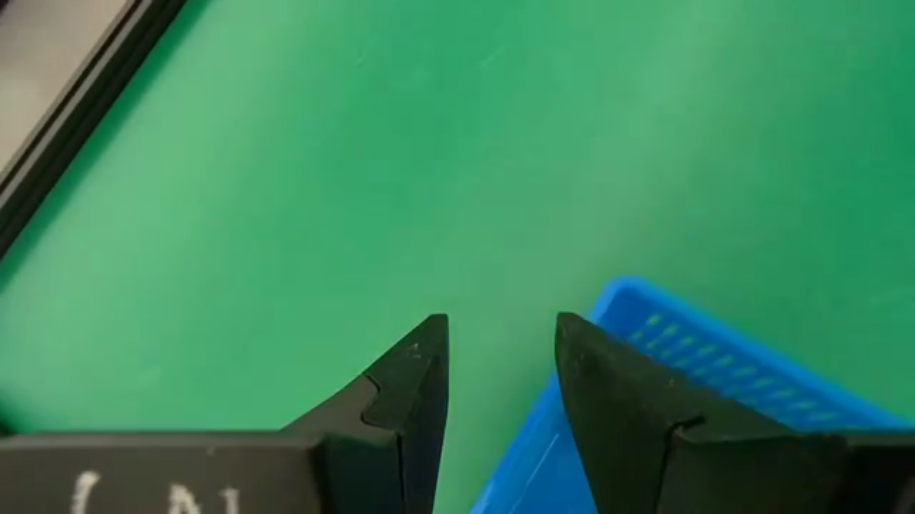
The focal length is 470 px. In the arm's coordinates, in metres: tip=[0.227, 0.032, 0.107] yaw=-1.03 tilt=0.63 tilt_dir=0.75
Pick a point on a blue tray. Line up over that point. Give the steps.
Blue tray: at (538, 483)
Spot straight below the gripper: (521, 365)
Gap right in the image ≈ 0.005 m
Gap up in the image ≈ -0.051 m
Image right, in the arm's axes = (cos(yaw), sin(yaw)) = (cos(-1.03), sin(-1.03)) = (0.515, -0.857)
Image up, in the arm's axes = (-sin(yaw), cos(yaw)) = (0.857, 0.515)
Move = gap right × image right + gap up × image up = 0.005 × (0.515, -0.857) + (-0.051) × (0.857, 0.515) = (-0.041, -0.031) m
New position = tip + move = (0.227, 0.032) + (-0.041, -0.031) = (0.186, 0.001) m
Length of the move = √((-0.041)² + (-0.031)²) = 0.051 m
Already lined up (within 0.02 m)? 0.051 ≥ 0.02, so no
